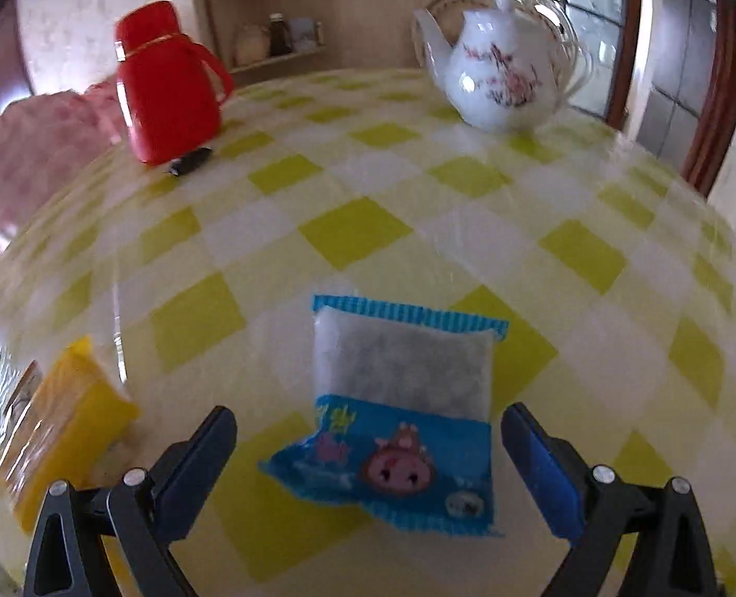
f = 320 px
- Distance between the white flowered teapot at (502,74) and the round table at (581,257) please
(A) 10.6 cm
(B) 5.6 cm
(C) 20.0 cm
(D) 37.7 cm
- (C)
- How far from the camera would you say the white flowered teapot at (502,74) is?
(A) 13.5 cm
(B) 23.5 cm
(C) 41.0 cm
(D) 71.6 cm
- (B)
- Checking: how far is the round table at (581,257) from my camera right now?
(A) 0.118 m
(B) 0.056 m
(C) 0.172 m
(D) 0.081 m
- (C)
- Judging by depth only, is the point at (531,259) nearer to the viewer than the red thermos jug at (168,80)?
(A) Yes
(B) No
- (A)
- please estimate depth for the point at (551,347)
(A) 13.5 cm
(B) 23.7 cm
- (A)
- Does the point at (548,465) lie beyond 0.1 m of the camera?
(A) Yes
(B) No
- (B)
